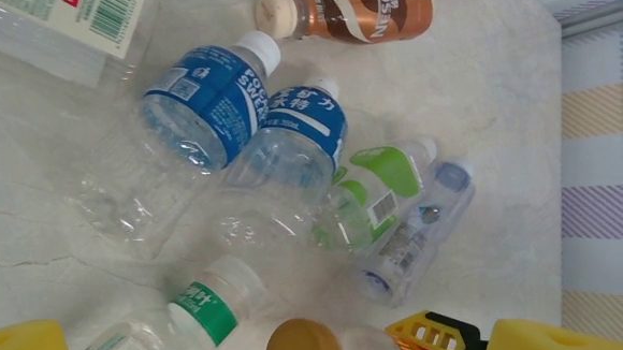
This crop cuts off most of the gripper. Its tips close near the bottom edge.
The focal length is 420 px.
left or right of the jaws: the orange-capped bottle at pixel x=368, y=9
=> Right
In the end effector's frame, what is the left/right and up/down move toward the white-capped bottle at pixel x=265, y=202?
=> Left: 0.5 cm and down: 4.1 cm
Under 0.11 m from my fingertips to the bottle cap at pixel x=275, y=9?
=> No
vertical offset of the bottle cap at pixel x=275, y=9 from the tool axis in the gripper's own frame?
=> Up: 5.2 cm
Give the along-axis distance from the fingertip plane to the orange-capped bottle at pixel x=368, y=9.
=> 29.0 cm
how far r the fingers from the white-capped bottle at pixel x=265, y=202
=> 14.6 cm
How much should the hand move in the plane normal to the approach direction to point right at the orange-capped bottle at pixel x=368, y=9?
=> Right: 7.6 cm and up: 5.0 cm
